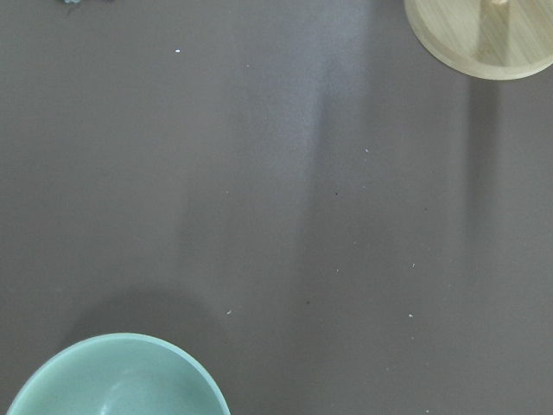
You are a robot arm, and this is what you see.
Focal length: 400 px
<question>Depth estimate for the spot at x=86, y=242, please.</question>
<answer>I'd estimate 0.304 m.</answer>
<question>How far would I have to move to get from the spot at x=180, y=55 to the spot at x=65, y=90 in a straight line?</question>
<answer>Straight line: 0.100 m.</answer>
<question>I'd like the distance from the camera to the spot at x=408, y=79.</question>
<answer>0.337 m.</answer>
